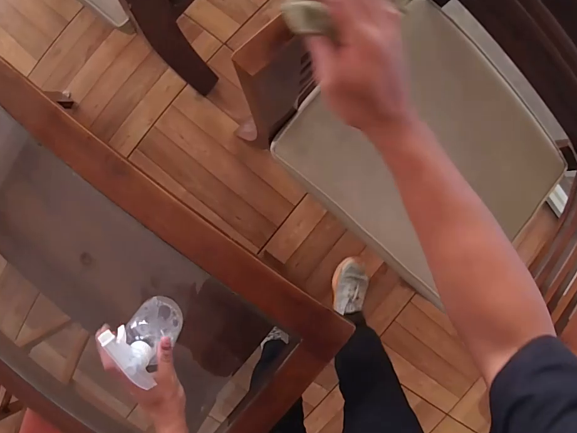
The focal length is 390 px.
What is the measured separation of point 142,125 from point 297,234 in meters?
0.581

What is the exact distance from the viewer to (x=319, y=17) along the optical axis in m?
0.269

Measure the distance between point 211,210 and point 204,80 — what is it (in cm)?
38.1

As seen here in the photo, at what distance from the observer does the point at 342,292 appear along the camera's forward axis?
1.112m

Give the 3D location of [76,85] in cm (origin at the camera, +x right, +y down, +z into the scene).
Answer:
(-67.1, -41.5, 104.0)

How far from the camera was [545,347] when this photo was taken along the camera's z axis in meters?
0.247

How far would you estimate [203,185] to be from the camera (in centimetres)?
111.2

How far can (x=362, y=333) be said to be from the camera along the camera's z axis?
39.98 inches

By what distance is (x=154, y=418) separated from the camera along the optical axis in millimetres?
433

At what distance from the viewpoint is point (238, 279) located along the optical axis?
0.595m

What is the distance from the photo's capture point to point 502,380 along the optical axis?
0.258 meters

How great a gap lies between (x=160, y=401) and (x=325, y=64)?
0.432 m

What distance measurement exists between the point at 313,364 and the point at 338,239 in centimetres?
57.6

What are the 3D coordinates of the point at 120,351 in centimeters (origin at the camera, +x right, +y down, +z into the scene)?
(-19.7, 15.6, 40.3)

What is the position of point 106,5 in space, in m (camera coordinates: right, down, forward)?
(-0.347, -0.400, 0.596)

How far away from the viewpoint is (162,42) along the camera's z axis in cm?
73.6
